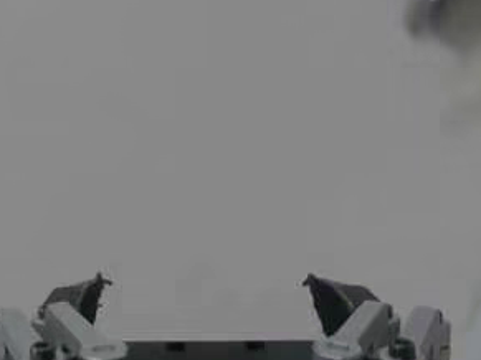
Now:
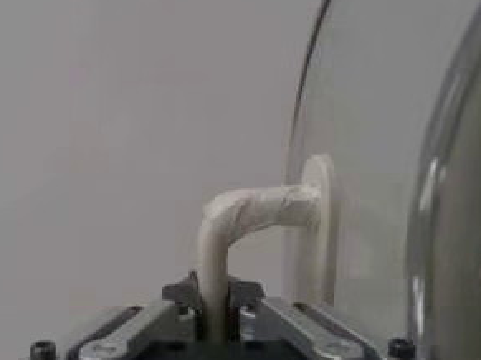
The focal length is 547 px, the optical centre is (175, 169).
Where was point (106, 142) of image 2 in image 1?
out of view
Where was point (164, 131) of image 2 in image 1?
out of view
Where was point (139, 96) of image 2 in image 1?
out of view
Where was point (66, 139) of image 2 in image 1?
out of view
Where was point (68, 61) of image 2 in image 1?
out of view
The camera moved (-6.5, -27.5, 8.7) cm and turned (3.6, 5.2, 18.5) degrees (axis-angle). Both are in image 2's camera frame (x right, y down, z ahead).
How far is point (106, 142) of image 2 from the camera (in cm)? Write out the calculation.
In image 1: out of view, so can't triangulate
Estimated depth ~ 53.2 cm
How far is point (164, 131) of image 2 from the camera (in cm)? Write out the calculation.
In image 1: out of view, so can't triangulate
Estimated depth ~ 54.1 cm
